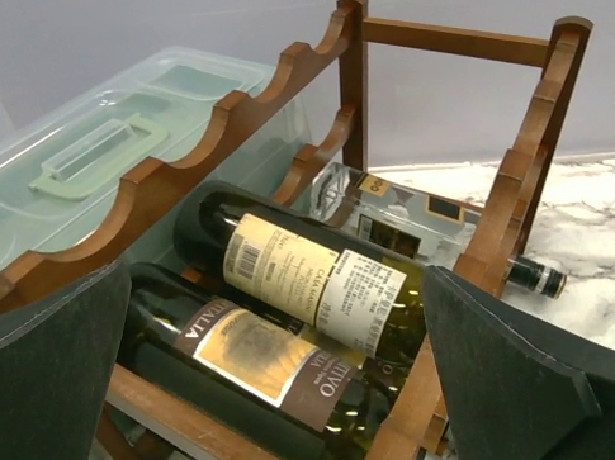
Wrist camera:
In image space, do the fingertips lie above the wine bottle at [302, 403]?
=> Yes.
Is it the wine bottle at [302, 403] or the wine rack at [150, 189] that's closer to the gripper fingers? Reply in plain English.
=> Comparing distances from the fingertips to the wine bottle at [302, 403] and to the wine rack, the shorter one belongs to the wine bottle.
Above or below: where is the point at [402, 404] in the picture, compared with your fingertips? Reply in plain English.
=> The point at [402, 404] appears below the fingertips in the picture.
